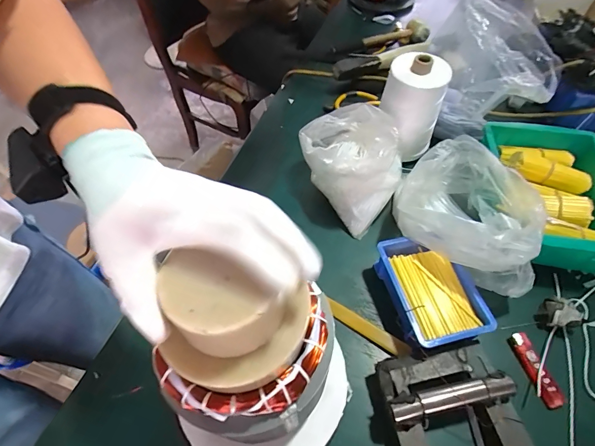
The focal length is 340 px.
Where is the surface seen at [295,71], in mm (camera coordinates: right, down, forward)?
(-4, -360, 799)

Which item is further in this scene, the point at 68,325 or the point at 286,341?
the point at 68,325

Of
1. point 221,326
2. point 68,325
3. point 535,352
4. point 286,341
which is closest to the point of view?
point 221,326

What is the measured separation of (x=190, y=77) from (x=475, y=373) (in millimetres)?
1452

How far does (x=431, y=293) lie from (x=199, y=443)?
0.323 meters

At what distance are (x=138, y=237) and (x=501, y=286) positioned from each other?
1.457 feet

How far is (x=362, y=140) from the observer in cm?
55.6

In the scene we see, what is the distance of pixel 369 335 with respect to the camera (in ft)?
1.439

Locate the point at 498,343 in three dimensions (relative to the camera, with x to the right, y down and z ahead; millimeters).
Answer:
(264, 158, 441)

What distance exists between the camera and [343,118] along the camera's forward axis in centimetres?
56.0

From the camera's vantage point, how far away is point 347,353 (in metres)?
0.436

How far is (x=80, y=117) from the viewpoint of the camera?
0.259m

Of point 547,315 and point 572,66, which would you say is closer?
point 547,315

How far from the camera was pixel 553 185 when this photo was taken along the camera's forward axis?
531 millimetres

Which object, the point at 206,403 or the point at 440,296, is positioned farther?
the point at 440,296

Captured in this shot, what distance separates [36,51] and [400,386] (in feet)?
1.562

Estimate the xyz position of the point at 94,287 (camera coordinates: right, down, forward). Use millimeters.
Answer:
(-367, 117, 608)

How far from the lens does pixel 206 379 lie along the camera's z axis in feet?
0.717

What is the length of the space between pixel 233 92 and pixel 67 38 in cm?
107.4

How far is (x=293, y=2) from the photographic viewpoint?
121.2 cm

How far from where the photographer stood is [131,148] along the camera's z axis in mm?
260

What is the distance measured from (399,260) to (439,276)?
54 mm

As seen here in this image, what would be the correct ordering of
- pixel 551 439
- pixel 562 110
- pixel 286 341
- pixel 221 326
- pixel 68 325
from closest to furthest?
pixel 221 326 → pixel 286 341 → pixel 551 439 → pixel 68 325 → pixel 562 110
